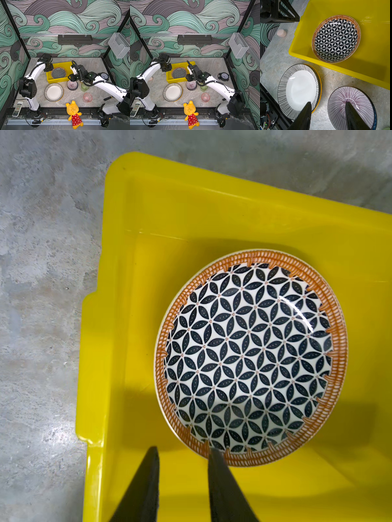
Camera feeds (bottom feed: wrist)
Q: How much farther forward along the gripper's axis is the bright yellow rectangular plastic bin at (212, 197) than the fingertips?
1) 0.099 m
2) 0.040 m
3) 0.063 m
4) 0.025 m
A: 1)
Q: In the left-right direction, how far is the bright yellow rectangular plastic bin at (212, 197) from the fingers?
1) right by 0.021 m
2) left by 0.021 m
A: 1)
